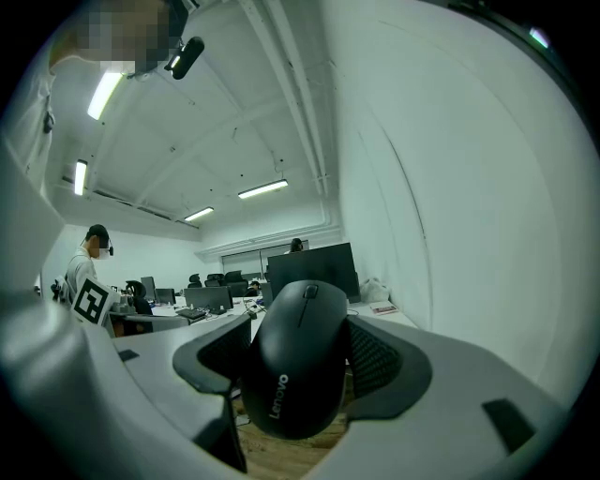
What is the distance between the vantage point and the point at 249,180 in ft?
10.830

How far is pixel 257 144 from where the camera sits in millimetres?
2330

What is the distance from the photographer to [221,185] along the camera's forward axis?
3260mm

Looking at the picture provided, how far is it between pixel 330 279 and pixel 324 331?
0.880 m

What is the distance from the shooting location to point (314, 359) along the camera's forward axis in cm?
7.7

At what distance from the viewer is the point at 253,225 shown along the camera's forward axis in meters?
4.194

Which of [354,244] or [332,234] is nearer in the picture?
[354,244]

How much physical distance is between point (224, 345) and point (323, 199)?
3.916 meters

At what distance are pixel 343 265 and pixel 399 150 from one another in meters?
0.725

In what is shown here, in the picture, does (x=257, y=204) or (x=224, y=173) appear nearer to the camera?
(x=224, y=173)

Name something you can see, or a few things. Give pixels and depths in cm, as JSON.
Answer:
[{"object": "mouse", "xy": [297, 371], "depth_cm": 7.1}]

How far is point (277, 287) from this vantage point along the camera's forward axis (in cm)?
101.1

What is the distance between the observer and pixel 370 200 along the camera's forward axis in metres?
1.095

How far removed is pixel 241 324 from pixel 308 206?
3.898m

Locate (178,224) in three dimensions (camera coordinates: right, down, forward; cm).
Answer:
(-441.9, -75.6, 421.6)

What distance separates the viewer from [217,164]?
2590 mm

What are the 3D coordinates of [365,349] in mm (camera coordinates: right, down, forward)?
(41, 66, 74)

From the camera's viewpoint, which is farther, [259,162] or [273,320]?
[259,162]
